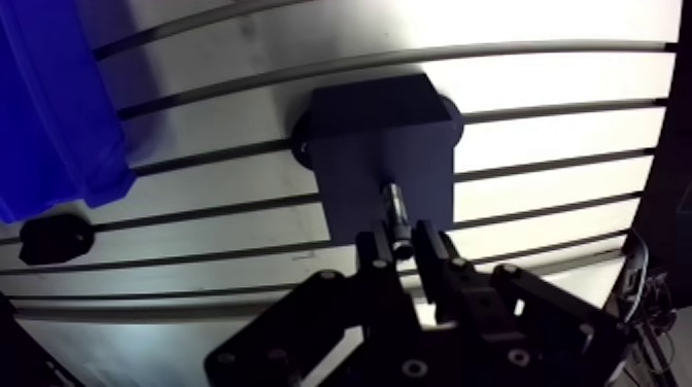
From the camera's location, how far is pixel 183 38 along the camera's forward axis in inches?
8.93

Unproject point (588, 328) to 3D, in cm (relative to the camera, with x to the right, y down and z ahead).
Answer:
(7.6, 3.9, 9.4)

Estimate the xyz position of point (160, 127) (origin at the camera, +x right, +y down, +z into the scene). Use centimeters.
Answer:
(-12.5, -5.1, 26.7)

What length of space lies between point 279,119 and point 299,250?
12.4cm

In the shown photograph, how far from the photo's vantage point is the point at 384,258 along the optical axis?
5.58 inches

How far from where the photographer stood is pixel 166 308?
1.305 ft

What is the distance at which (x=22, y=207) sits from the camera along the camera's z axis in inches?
9.51

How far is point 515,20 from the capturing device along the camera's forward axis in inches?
8.53

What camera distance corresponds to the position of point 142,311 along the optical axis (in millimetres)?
401

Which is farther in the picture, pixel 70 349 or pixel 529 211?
pixel 70 349

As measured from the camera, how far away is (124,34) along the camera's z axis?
0.726 feet

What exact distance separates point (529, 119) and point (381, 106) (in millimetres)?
128

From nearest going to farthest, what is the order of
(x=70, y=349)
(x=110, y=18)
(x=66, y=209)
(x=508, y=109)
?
(x=110, y=18) → (x=508, y=109) → (x=66, y=209) → (x=70, y=349)

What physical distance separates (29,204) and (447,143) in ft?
1.01

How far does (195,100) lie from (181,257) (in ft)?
0.55

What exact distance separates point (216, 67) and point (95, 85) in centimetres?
8.9

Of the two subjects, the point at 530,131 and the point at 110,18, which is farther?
the point at 530,131

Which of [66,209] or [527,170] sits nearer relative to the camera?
[527,170]

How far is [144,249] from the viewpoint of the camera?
1.121ft

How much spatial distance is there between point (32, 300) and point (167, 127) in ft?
1.24

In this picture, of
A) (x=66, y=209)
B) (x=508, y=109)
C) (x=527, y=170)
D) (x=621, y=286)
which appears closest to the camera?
(x=508, y=109)

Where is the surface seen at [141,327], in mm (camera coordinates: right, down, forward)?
(-219, 151, 402)

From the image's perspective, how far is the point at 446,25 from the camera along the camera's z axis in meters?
0.22
